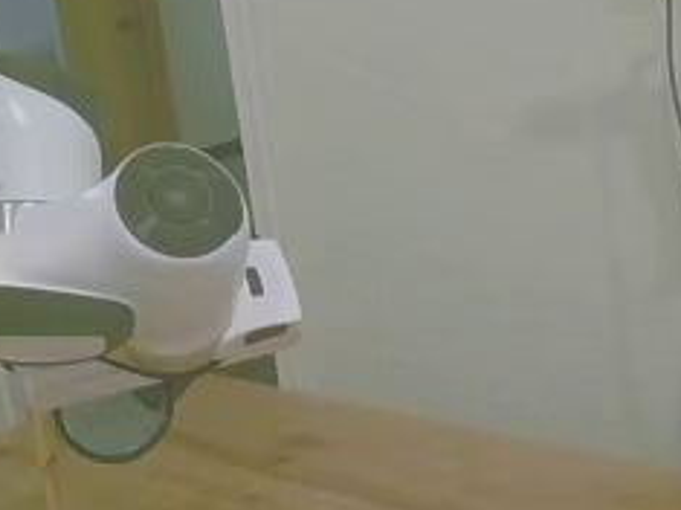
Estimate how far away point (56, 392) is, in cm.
77.3
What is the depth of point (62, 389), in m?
0.772
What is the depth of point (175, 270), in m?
0.612
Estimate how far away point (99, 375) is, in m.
0.778
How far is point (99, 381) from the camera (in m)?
0.781
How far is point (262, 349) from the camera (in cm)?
83.1
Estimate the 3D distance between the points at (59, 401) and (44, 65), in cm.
24.5
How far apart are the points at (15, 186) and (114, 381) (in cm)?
20.4
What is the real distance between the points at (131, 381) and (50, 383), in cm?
6.6
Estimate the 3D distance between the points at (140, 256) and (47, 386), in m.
0.199
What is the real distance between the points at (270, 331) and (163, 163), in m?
0.183
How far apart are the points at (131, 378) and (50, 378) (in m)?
0.067
